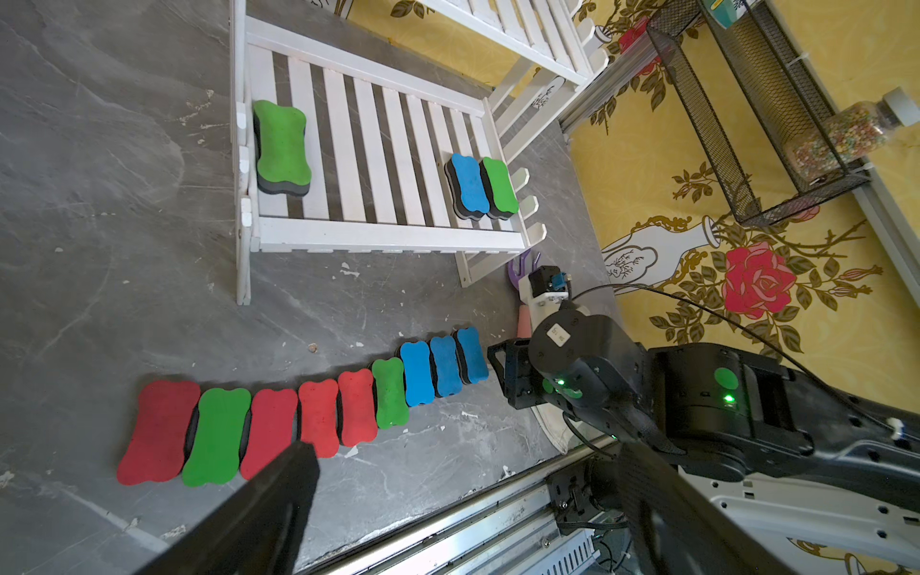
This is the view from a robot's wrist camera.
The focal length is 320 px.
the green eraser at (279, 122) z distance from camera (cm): 26
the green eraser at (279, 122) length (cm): 7
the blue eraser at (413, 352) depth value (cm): 40
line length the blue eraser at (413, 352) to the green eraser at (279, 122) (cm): 26
